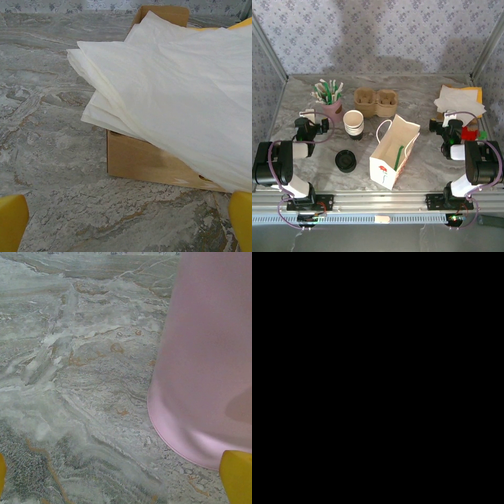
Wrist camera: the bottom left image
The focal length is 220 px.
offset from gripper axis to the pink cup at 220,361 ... 44 mm right / 42 mm up.
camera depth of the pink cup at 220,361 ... 86 mm.
